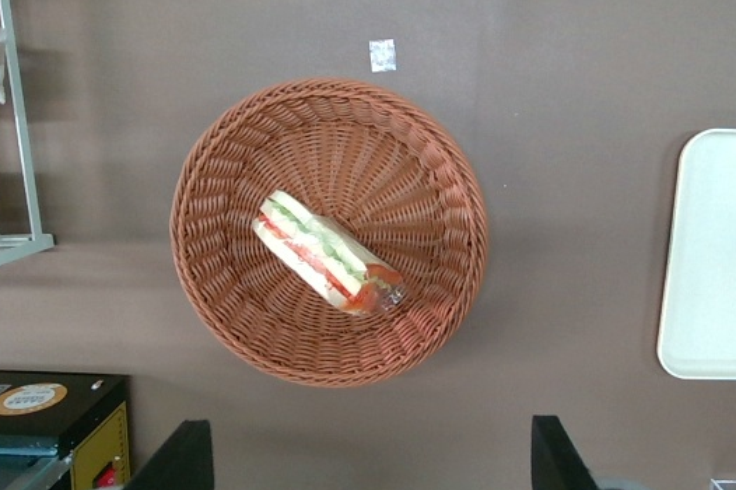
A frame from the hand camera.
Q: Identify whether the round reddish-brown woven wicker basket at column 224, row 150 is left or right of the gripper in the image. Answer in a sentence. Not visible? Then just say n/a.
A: The answer is left.
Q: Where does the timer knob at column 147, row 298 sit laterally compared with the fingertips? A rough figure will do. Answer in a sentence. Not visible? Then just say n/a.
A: n/a
